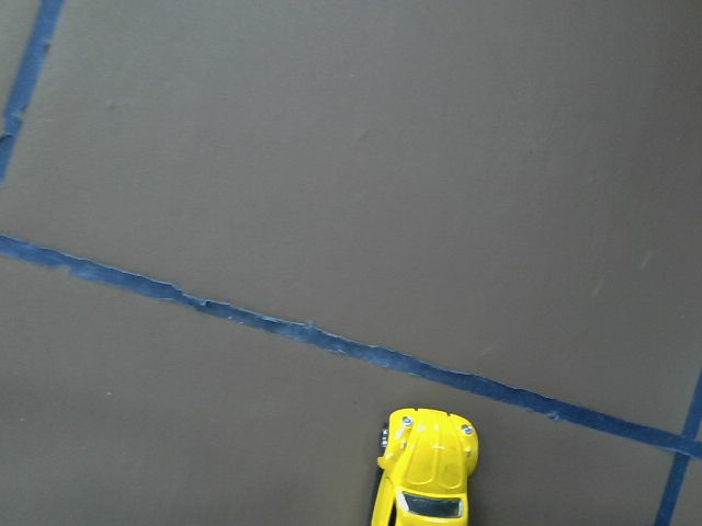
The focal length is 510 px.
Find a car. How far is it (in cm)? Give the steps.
Location: (428, 460)
Opposite edges: (378, 464), (469, 474)
Span in pixels = √((469 − 378)² + (474 − 464)²) = 92 px
Real span ≈ 4.4 cm
Distance = focal length × real span ÷ span in pixels = 510 × 4.4 ÷ 92 = 24.4 cm
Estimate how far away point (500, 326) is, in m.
0.278
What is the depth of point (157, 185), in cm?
25.6
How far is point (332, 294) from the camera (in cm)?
26.7
